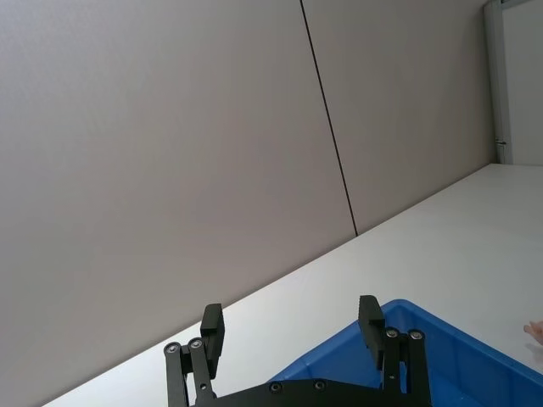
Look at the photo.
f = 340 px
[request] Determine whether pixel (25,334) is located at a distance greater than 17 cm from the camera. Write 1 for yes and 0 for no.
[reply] 1
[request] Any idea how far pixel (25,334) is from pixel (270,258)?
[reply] approx. 35.7 cm
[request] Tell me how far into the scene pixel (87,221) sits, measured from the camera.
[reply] approx. 44.2 cm
